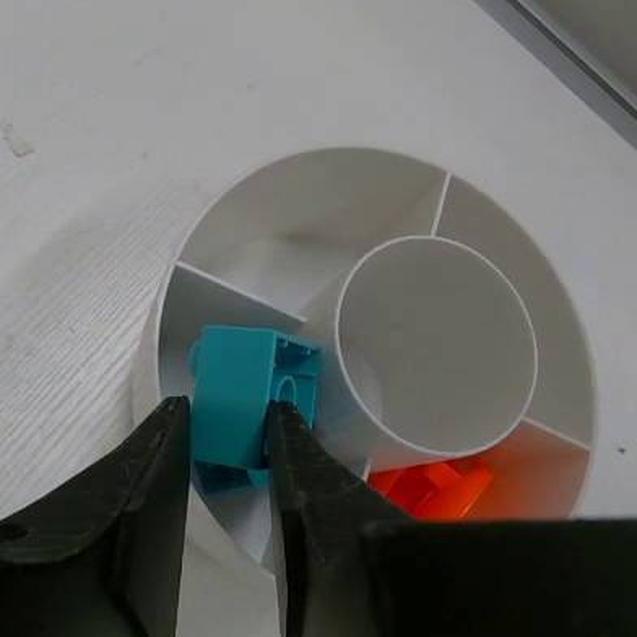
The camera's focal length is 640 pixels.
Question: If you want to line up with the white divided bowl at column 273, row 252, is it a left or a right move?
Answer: right

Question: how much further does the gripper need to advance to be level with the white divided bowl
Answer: 12.2 cm

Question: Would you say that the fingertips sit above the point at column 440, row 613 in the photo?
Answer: yes

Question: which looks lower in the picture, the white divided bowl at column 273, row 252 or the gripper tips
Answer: the gripper tips

